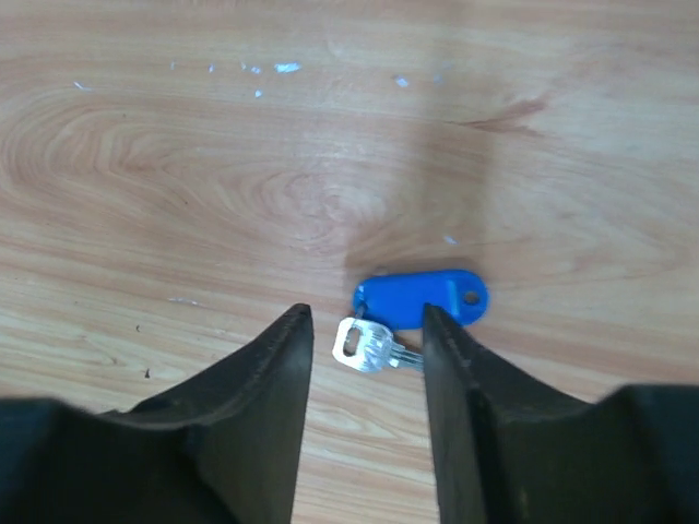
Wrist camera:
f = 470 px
Prompt: Need depth of the spot at (612, 54) from the camera.
Response: 0.130 m

Prompt: What's the range from the camera to the spot at (97, 349)?
Response: 0.217 m

Prompt: Which is closest to the camera between the spot at (445, 43) and the spot at (544, 348)?
Response: The spot at (445, 43)

Prompt: Roughly how far is the spot at (652, 175) from the spot at (63, 247) in the actual scene?
Response: 0.223 m

Prompt: What depth does the camera see the spot at (652, 175) at?
Response: 0.139 m

